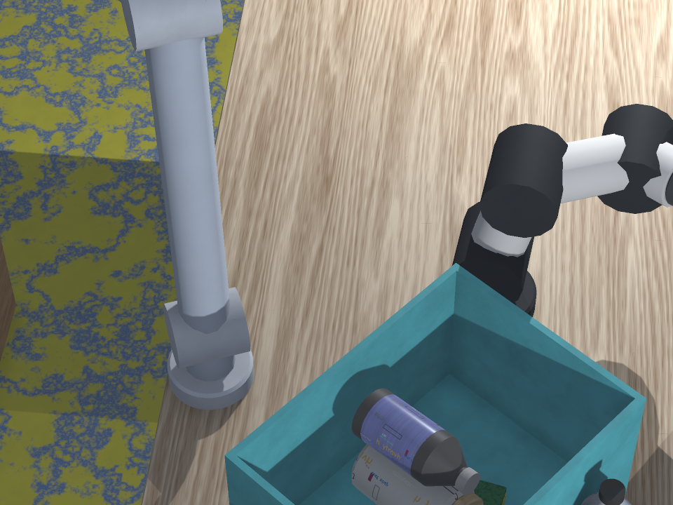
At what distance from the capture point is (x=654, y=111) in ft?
7.70

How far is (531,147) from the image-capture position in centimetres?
224.0

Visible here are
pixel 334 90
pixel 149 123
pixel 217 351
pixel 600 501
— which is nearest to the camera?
pixel 600 501

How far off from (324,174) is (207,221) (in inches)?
20.97

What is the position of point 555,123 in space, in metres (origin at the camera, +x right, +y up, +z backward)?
(0.332, 0.196, -2.699)

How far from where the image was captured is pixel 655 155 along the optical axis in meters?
2.30

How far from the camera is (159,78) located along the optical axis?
76.92 inches

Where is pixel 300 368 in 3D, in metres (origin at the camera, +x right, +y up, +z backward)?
(-0.049, -0.157, -2.405)

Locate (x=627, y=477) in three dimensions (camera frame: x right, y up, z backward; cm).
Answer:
(36.4, -28.2, -222.7)

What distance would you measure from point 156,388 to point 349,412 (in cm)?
129.7

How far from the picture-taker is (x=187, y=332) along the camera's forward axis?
2.27 m

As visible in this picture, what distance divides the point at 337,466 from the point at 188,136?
516mm

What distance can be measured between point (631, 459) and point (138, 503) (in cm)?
133.9

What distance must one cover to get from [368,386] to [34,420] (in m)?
1.36

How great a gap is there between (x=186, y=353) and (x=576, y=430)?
0.50m

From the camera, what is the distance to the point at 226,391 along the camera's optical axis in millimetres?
2340

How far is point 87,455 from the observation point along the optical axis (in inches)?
132.54

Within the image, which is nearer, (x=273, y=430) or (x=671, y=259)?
(x=273, y=430)

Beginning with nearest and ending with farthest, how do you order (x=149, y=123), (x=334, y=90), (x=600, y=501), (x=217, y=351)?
1. (x=600, y=501)
2. (x=217, y=351)
3. (x=334, y=90)
4. (x=149, y=123)

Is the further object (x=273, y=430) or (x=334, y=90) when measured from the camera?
(x=334, y=90)

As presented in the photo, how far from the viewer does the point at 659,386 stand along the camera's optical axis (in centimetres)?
238.1

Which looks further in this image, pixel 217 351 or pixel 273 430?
pixel 217 351

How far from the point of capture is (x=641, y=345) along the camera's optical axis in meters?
2.43
